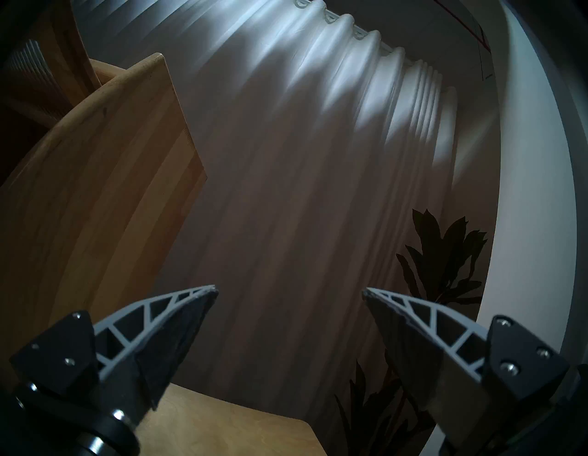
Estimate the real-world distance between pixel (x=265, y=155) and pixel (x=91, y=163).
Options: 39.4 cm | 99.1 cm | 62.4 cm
99.1 cm
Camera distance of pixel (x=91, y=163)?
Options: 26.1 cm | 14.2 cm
14.2 cm
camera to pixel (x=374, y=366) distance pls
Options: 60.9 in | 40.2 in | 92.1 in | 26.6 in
40.2 in
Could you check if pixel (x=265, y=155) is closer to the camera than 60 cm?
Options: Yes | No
No
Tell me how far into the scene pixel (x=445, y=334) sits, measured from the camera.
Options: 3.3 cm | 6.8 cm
6.8 cm
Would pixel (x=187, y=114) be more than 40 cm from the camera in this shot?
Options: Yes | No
Yes
